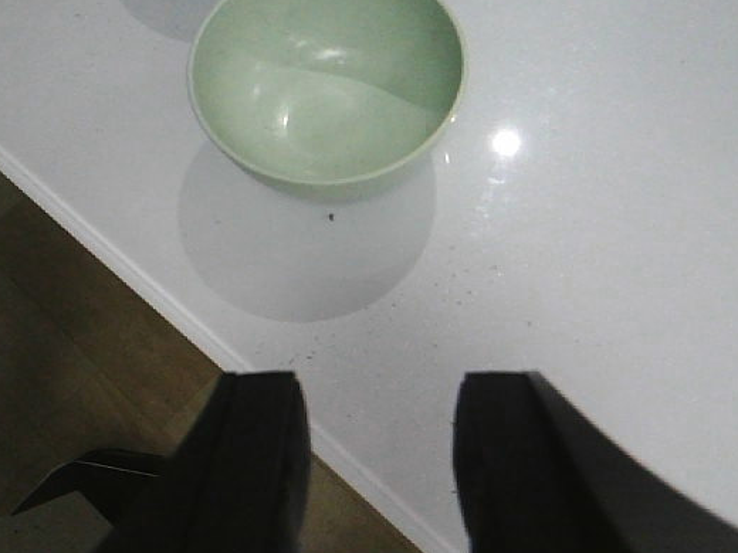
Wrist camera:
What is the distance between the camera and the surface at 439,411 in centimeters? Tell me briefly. About 32.8 cm.
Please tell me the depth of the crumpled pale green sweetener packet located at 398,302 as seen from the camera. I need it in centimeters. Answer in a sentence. I don't see the crumpled pale green sweetener packet anywhere in the frame.
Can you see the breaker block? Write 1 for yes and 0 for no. 0
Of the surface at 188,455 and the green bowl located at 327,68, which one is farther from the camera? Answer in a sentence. It would be the green bowl located at 327,68.
